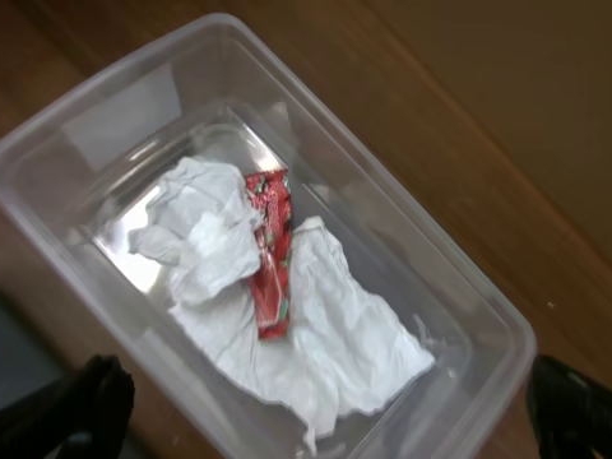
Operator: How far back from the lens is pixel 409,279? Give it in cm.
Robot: Roughly 36cm
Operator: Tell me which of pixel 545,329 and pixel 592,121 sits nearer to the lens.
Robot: Pixel 592,121
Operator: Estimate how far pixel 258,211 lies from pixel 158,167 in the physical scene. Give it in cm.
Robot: Roughly 10cm
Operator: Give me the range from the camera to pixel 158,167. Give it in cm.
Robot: Roughly 36cm
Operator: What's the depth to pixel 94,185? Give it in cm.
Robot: Roughly 33cm
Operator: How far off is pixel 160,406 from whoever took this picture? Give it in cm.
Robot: Roughly 31cm
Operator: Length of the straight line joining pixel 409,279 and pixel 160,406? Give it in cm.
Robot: Roughly 22cm
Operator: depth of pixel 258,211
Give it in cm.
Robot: Roughly 33cm
